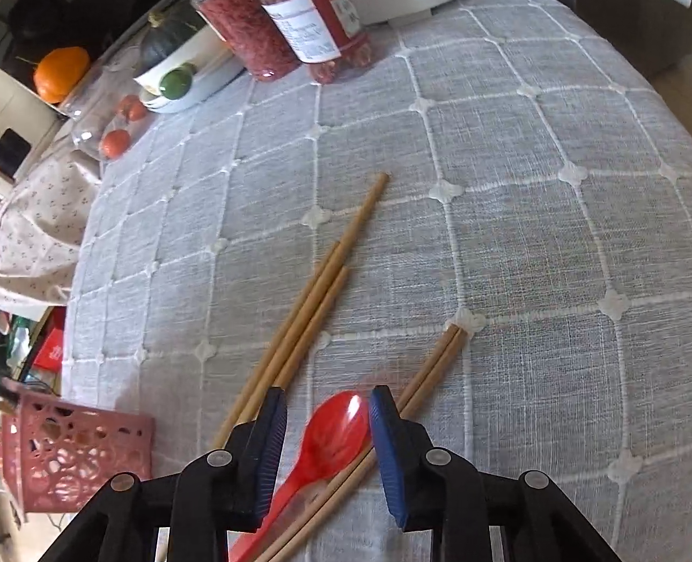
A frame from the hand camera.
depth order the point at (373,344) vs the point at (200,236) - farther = the point at (200,236)
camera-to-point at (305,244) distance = 17.8 cm
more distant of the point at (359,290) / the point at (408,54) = the point at (408,54)
